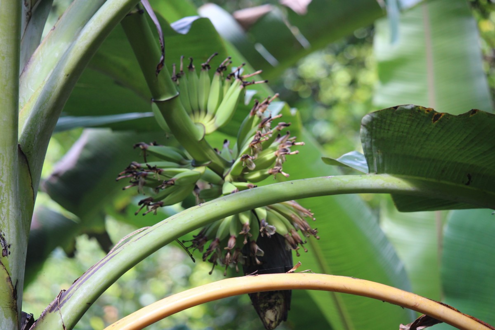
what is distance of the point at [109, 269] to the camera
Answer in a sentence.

The point at [109, 269] lies at roughly 80.1 centimeters from the camera.

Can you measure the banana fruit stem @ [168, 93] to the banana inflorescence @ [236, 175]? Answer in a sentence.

The banana fruit stem @ [168, 93] and the banana inflorescence @ [236, 175] sit about 17.9 centimeters from each other.

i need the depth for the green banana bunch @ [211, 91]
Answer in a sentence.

The photo places the green banana bunch @ [211, 91] at a depth of 107.3 centimeters.

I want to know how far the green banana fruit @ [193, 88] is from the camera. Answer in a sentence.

Looking through the camera, the green banana fruit @ [193, 88] is about 107.1 centimeters away.

